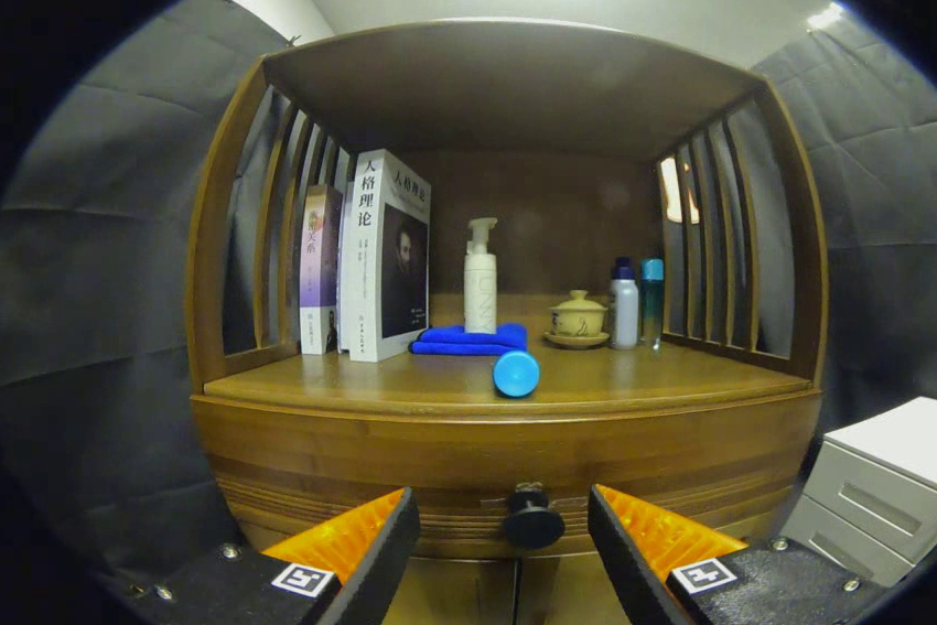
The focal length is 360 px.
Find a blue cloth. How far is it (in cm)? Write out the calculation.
Pixel: (442, 341)
Edge pixels: (411, 345), (525, 338)
Size in pixels = √((525 - 411)² + (345 - 338)²) = 114 px
True size ≈ 13.9 cm
Distance = focal length × true size / size in pixels = 360 × 13.9 / 114 = 43.9 cm
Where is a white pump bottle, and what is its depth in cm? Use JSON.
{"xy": [482, 319], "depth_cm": 47.7}
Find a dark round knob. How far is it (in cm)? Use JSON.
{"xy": [536, 526], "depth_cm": 18.0}
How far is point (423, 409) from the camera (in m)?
0.228
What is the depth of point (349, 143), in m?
0.472
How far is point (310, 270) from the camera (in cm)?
38.7
